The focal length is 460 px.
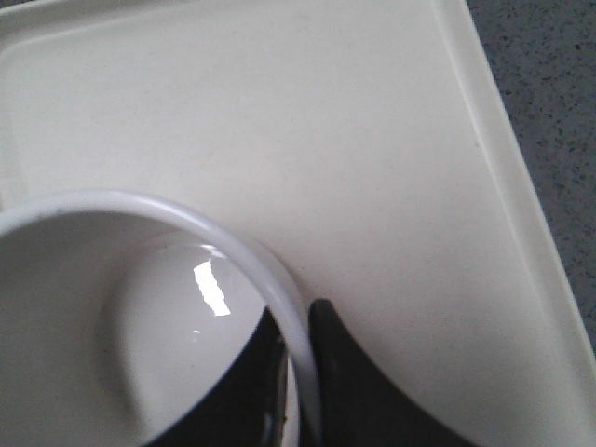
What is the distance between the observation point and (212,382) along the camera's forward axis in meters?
0.172

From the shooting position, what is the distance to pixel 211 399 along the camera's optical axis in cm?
7.4

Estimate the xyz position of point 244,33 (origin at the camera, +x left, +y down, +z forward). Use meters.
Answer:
(0.022, -0.077, 0.199)

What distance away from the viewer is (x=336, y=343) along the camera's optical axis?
9.0 cm

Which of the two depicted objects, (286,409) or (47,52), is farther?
(47,52)

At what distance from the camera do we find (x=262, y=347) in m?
0.090

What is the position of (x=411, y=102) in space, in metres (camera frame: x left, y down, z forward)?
(-0.050, -0.048, 0.200)

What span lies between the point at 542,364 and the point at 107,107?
20.8 centimetres

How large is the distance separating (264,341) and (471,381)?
13.0 cm

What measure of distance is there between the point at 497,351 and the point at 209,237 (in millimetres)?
141

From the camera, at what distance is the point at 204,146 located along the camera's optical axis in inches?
7.51

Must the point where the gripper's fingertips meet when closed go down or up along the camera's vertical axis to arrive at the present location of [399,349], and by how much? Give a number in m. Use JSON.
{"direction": "down", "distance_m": 0.024}

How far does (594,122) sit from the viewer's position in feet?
0.677

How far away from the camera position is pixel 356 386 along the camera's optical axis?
0.075 metres

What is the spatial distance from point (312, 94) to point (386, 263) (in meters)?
0.078

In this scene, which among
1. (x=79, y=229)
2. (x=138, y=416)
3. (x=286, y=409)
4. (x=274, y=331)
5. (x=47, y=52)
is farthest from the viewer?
(x=47, y=52)

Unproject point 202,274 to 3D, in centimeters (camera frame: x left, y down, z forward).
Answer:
(3.6, 2.4, 17.6)

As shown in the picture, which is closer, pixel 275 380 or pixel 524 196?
pixel 275 380

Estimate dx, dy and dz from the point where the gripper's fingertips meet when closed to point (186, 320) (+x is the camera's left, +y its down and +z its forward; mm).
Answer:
(44, 9, 58)

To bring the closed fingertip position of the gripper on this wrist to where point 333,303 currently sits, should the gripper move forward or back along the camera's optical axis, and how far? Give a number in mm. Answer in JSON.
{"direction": "forward", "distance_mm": 70}

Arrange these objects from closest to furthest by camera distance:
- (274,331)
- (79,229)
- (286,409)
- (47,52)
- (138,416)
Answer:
(286,409) < (274,331) < (79,229) < (138,416) < (47,52)

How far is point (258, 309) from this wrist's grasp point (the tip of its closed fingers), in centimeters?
6.1

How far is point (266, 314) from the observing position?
0.107 m

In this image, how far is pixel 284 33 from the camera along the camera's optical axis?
0.200 meters

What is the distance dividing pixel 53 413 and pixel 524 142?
0.207 m

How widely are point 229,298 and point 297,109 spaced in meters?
0.084
